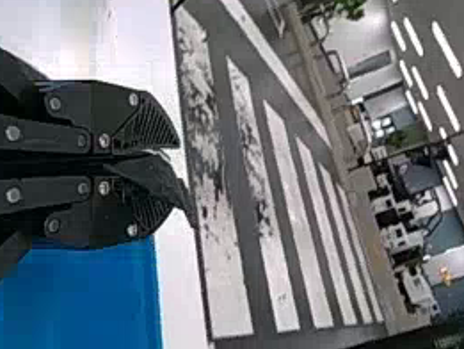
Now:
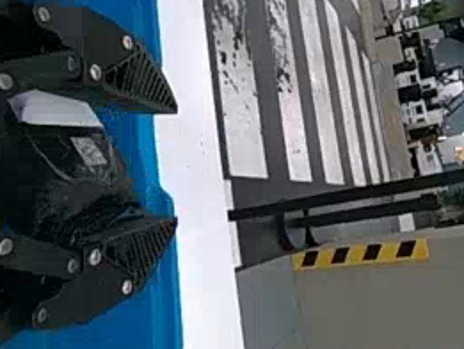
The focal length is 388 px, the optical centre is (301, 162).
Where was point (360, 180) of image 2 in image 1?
[349, 318]
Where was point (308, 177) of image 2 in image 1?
[295, 324]
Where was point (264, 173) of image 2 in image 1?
[249, 329]
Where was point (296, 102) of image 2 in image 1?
[277, 245]
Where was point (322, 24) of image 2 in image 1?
[297, 164]
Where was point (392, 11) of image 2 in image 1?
[360, 142]
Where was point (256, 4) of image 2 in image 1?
[235, 156]
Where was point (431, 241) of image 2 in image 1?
out of view
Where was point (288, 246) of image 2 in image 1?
out of view
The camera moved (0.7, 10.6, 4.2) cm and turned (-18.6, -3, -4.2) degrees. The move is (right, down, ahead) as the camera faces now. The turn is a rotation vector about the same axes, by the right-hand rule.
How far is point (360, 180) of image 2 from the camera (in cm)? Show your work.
Match in image 1: (349, 318)
Lens distortion: small
With the camera's turn undone = (349, 318) rotated by (18.6, 3, 4.2) degrees = (359, 189)
Disparity in y = 189 - 180 = 9 px, too small to triangulate
Estimated depth ~ 435.1 cm
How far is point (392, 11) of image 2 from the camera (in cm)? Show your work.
Match in image 1: (360, 142)
Lens distortion: small
With the camera's turn undone = (360, 142) rotated by (18.6, 3, 4.2) degrees = (393, 14)
Disparity in y = 14 - 11 = 3 px, too small to triangulate
Estimated depth ~ 764.0 cm
